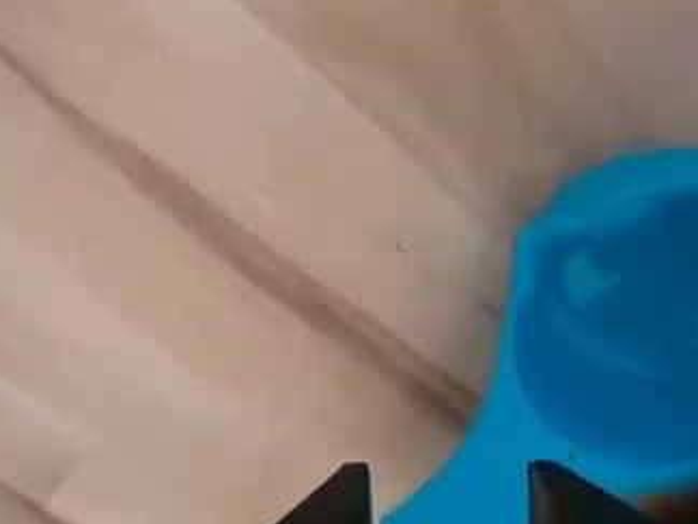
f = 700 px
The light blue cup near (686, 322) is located 99 mm from the end effector's fingertips.
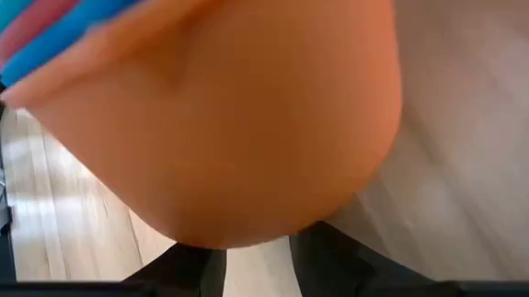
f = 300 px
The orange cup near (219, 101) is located 67 mm from the end effector's fingertips.
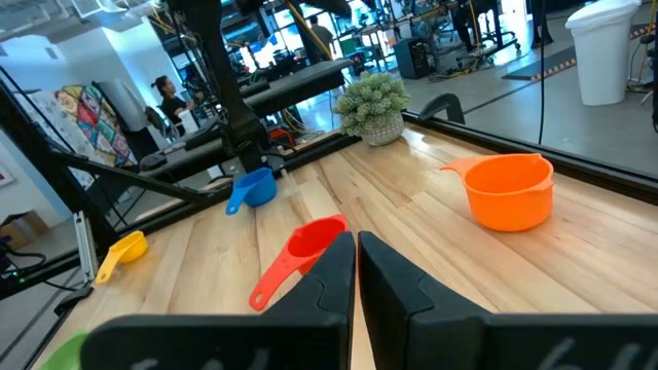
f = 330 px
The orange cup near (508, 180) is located 335 mm from the end effector's fingertips.
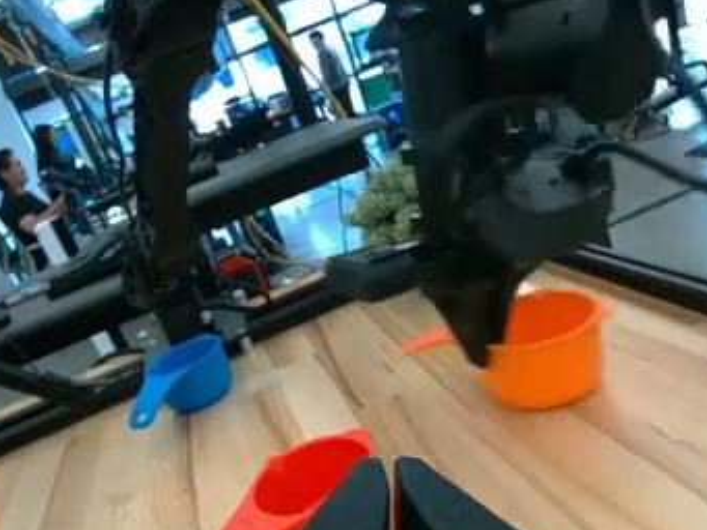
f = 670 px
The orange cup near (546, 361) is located 339 mm from the end effector's fingertips.
